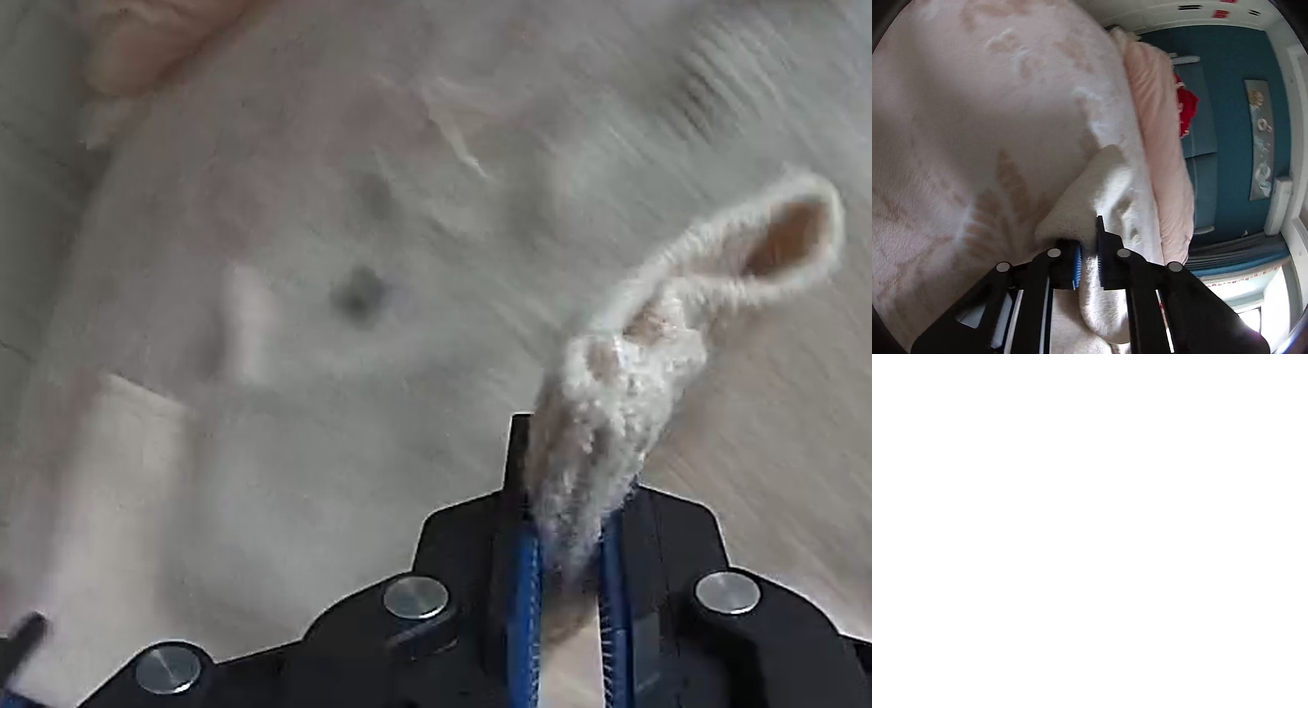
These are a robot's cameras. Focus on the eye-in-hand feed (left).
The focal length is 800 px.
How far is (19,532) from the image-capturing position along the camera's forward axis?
1.737 ft

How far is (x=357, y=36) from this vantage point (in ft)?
1.546

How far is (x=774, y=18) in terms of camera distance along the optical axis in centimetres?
20.1

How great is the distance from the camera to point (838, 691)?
0.202 ft

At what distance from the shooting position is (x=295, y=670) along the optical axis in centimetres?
7.3

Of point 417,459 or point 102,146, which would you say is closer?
point 417,459

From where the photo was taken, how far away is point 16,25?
1394 millimetres

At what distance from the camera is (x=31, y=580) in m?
0.473

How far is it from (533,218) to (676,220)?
0.060 metres

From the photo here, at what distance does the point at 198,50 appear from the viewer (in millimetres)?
770

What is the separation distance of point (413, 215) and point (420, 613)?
0.785 ft

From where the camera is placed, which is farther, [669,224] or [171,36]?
[171,36]

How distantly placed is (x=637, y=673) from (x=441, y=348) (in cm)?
19.3

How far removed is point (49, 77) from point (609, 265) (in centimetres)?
157.1

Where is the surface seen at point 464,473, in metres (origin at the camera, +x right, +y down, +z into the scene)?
(0.008, 0.034, 0.228)

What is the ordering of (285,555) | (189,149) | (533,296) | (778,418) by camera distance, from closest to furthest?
(778,418)
(533,296)
(285,555)
(189,149)

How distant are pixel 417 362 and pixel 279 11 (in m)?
0.502

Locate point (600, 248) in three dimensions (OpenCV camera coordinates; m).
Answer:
(0.047, -0.030, 0.224)

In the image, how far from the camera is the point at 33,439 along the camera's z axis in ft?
1.952

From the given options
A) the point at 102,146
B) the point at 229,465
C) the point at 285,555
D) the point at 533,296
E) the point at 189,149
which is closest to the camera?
the point at 533,296

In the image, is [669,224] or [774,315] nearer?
[774,315]

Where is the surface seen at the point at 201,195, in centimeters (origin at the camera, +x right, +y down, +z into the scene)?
(-16.8, -10.6, 54.0)

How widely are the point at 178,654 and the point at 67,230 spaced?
1.505 meters
